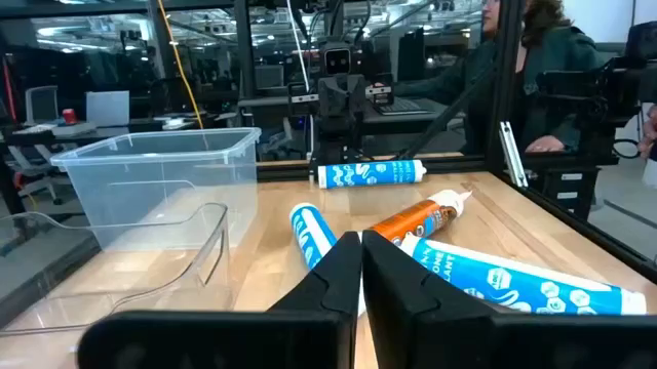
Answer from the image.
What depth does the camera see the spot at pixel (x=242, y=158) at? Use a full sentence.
The range from the camera to the spot at pixel (x=242, y=158) is 0.494 m.
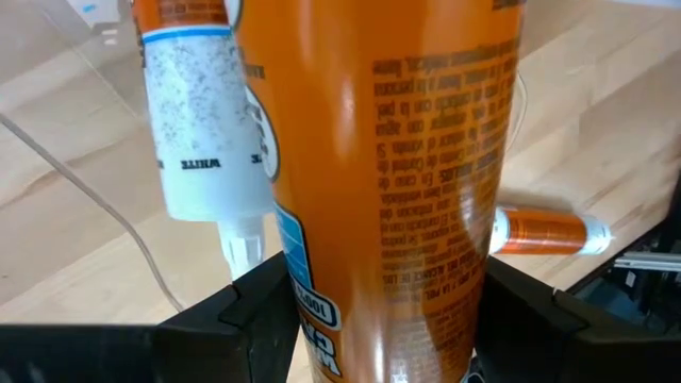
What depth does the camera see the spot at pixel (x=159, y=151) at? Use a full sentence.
The range from the camera to the spot at pixel (x=159, y=151) is 0.111 m.
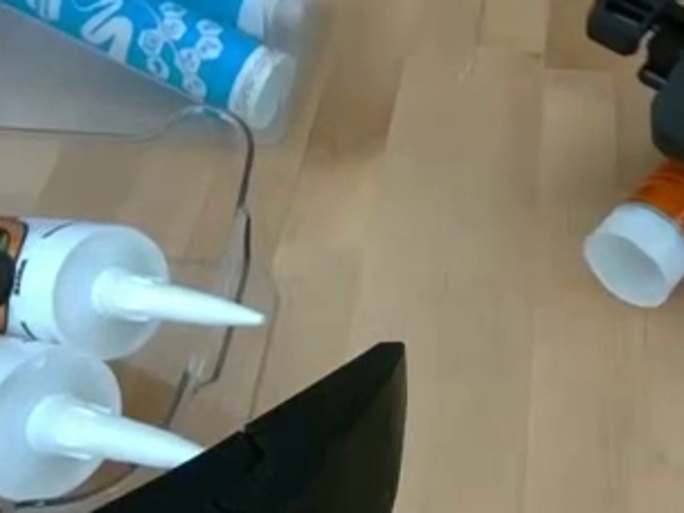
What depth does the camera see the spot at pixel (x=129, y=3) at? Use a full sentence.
The range from the camera to the spot at pixel (x=129, y=3) is 0.446 m.
